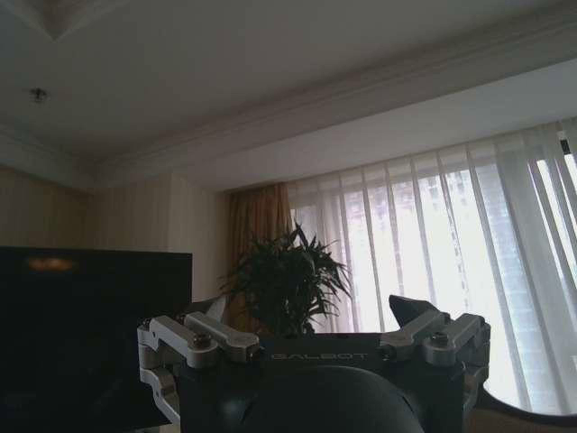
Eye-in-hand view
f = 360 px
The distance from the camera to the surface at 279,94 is 209.3 cm.
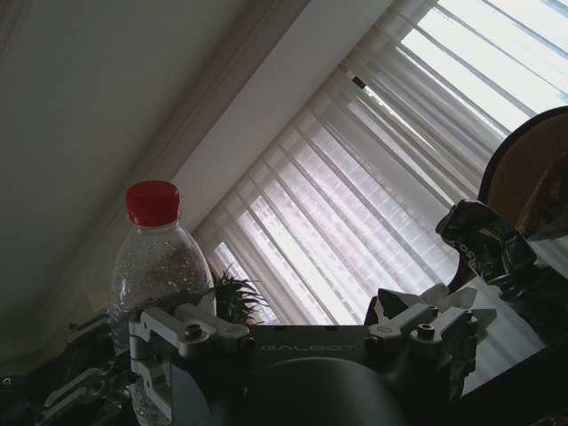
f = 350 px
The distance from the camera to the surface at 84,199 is 224.1 cm.
